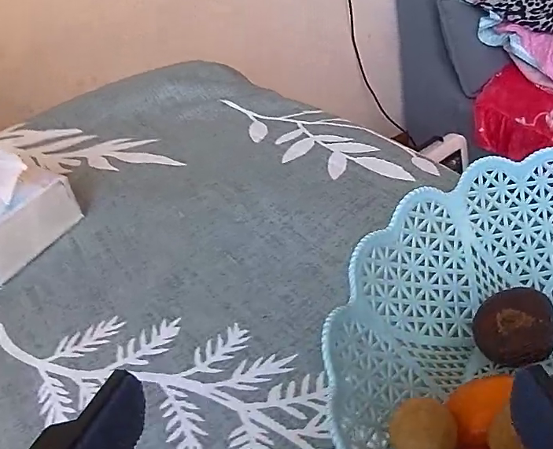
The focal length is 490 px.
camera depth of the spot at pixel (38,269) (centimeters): 31.9
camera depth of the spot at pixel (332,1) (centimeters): 132.2
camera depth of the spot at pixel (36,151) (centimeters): 45.6
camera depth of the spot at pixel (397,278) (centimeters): 21.5
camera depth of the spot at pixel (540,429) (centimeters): 8.7
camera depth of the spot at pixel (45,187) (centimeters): 32.6
